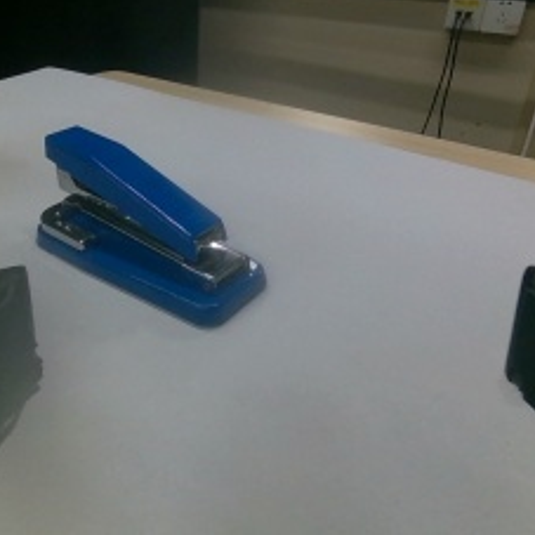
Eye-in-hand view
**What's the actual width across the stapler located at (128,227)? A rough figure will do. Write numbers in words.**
Fifty-seven millimetres

